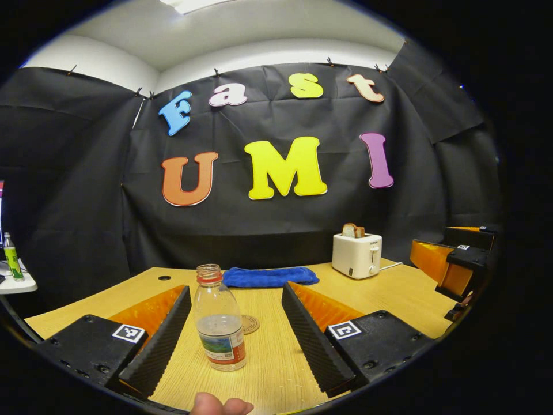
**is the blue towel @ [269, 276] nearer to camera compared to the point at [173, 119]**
Yes

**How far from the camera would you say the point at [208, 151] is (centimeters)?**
81.5 centimeters

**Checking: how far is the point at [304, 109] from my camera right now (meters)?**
0.821 meters

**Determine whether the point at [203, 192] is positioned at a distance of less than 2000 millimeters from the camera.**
Yes

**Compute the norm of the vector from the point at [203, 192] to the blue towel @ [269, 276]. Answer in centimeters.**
51.0 centimeters

